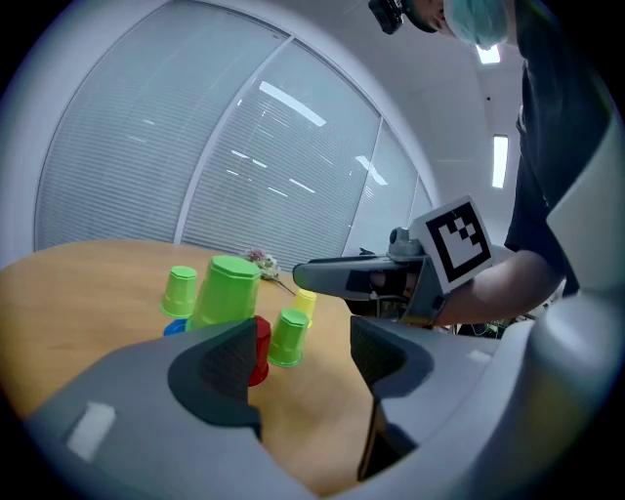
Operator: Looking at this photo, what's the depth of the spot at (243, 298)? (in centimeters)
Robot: I'd estimate 11.9 cm.
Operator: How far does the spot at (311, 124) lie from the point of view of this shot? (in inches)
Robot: It's about 31.8 in away.
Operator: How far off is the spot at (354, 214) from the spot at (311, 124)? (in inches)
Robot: About 29.5 in.
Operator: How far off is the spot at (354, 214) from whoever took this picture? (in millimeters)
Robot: 1186 mm.
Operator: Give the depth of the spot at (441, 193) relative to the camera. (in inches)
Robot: 109.1 in or so.
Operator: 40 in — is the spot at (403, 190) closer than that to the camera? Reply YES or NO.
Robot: NO.
